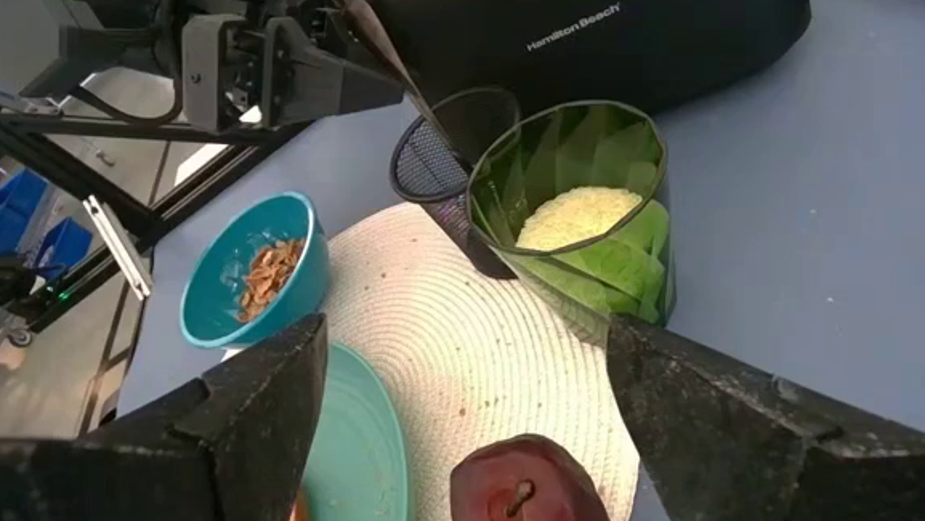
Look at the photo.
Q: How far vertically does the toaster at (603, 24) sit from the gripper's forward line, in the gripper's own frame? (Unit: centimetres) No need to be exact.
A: up by 7
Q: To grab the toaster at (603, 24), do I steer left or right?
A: right
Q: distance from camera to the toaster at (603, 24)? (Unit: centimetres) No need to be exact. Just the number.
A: 30
